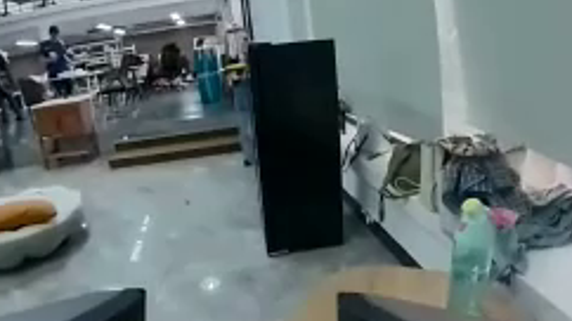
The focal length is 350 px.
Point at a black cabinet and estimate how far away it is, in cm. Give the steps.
Location: (294, 147)
Edge pixels: (256, 149), (338, 143)
Apparent size = sqrt((338 - 256)^2 + (149 - 143)^2) = 82 px
Physical size: about 39.5 cm
Depth = focal length * physical size / apparent size = 350 * 39.5 / 82 = 168.6 cm
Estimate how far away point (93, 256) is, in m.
1.957
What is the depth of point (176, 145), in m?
3.950
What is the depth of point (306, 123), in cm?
162.1
